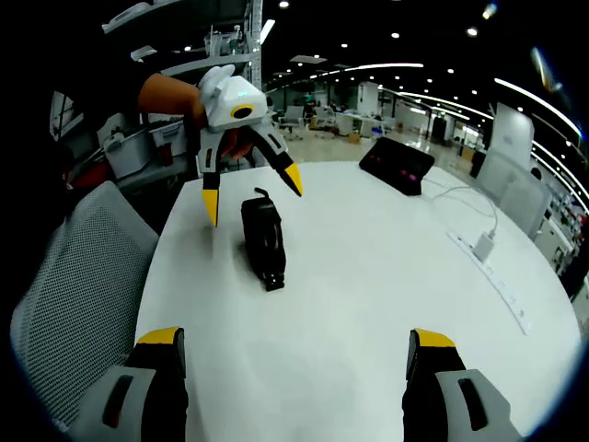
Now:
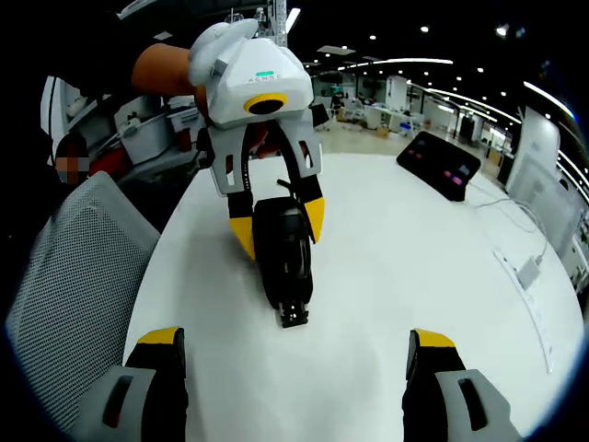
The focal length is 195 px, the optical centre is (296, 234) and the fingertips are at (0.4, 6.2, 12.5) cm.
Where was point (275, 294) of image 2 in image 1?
[259, 266]
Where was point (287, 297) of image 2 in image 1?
[268, 268]
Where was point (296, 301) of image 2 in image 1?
[274, 271]
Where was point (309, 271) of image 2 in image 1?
[282, 247]
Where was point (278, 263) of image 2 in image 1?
[262, 239]
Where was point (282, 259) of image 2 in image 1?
[263, 234]
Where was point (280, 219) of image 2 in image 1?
[262, 209]
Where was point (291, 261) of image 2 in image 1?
[269, 237]
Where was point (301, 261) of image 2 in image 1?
[276, 239]
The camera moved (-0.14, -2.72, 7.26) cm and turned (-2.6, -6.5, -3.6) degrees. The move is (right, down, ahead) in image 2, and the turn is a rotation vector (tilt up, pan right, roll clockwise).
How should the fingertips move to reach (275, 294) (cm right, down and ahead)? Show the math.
In image 1: (259, 266)
Lens distortion: small
Corrected for the turn = (259, 266) rotated by (2.6, 6.5, 3.6) degrees = (280, 255)
Shift in y = 255 - 294 = -39 px
Pixels from centre = 255 - 234 = 21 px
Depth = (focal length · move down - pixels from centre · move ahead) / shift = (195 · (-2.72) - 21 · 7.26) / (-39) = (-530.4 - 152.46) / (-39) = -682.86 / (-39) = 17.5 cm
Right of the camera ≈ -2.0 cm
Down from the camera ≈ 5.5 cm
Offset = (right, down, depth) - fingertips = (-2.0, 5.5, 17.5) - (0.4, 6.2, 12.5) = (-2.4, -0.7, 5.0) cm
Between the fingers? no
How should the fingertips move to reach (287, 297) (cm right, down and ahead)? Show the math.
In image 1: (268, 268)
Lens distortion: too large to triangulate
Depth ≈ 16.6 cm
Right of the camera ≈ -0.8 cm
Down from the camera ≈ 5.6 cm
Offset = (right, down, depth) - fingertips = (-0.8, 5.6, 16.6) - (0.4, 6.2, 12.5) = (-1.2, -0.6, 4.1) cm
Between the fingers? no
